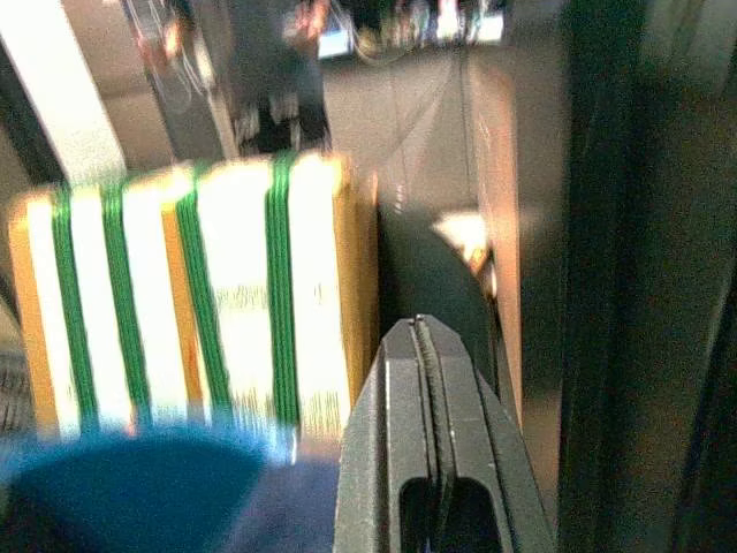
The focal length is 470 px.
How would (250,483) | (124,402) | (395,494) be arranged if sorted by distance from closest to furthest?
(395,494) → (250,483) → (124,402)

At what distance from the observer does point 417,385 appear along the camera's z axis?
7.1 cm

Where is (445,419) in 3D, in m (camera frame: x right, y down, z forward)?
(0.011, 0.022, 0.067)

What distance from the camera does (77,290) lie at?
31.5 centimetres

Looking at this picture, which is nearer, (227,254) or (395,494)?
(395,494)

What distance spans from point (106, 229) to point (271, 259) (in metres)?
0.117

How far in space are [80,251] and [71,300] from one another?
34 mm

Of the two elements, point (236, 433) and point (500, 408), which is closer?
point (500, 408)

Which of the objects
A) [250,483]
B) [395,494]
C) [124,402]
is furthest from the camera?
[124,402]

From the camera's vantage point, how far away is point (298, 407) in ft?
0.984

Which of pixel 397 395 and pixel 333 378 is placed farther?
pixel 333 378

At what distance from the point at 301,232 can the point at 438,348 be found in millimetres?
222

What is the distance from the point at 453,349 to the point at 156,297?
276 mm

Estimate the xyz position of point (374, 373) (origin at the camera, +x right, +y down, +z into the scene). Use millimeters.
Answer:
(1, 18, 78)

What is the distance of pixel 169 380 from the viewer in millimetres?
311

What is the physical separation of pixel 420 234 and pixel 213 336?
0.189m

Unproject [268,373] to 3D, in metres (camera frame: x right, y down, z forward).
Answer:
(-0.065, 0.069, 0.301)

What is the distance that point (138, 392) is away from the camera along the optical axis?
31.5cm

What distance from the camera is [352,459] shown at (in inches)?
2.45

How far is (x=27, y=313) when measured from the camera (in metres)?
0.323

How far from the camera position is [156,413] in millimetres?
313

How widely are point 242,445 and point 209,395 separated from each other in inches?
2.80

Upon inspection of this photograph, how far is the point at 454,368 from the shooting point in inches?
2.96
